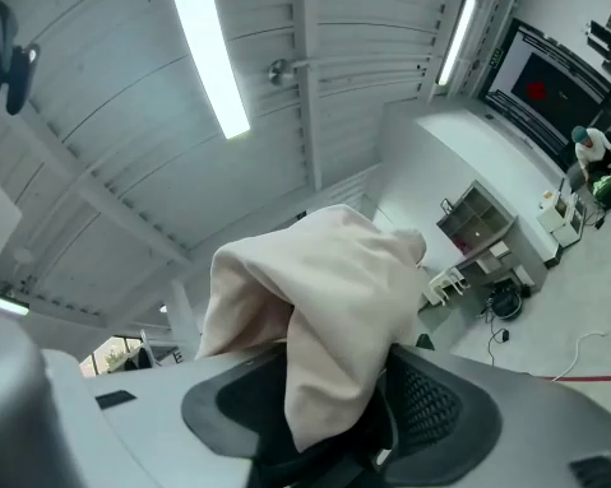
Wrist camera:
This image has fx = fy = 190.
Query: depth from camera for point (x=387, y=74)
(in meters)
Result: 1.82 meters
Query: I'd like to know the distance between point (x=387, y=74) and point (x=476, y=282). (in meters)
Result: 2.99 meters
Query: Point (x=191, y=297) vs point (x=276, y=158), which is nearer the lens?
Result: Point (x=276, y=158)
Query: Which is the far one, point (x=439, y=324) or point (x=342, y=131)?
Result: Point (x=342, y=131)
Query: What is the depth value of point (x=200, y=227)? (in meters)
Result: 2.45 meters
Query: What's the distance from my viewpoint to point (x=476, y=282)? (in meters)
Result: 1.94 meters
